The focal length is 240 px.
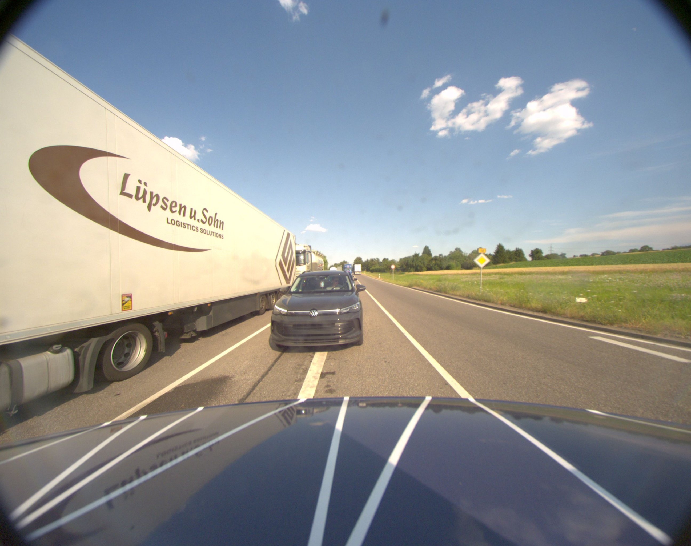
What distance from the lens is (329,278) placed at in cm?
622

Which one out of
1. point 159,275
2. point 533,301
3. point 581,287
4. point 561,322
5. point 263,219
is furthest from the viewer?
point 581,287

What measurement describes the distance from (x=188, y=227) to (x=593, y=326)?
1002cm

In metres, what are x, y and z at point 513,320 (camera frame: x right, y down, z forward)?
(5.28, 1.42, 7.67)

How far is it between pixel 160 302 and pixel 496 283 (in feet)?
71.3

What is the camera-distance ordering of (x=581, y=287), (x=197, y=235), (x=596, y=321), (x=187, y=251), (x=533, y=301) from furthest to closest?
(x=581, y=287) > (x=533, y=301) > (x=596, y=321) > (x=197, y=235) > (x=187, y=251)

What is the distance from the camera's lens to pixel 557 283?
52.0 ft

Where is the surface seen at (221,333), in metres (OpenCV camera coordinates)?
(-3.65, 1.69, 7.10)

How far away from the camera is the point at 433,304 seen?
1182 cm

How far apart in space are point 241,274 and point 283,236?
5.15m

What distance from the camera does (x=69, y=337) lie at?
9.51 feet

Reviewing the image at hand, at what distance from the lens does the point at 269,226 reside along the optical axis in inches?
399

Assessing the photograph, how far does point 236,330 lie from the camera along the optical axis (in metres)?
7.47

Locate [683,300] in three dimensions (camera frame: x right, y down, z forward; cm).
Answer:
(1065, 77, 768)

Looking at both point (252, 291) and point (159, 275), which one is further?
point (252, 291)

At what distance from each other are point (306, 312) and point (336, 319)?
564mm

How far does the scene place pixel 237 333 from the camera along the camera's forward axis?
280 inches

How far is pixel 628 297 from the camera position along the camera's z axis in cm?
921

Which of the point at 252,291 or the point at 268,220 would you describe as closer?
the point at 252,291

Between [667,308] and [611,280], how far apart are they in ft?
36.2

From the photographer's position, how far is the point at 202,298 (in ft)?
18.0

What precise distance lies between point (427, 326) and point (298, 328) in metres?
4.40

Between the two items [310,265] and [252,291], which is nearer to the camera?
[252,291]
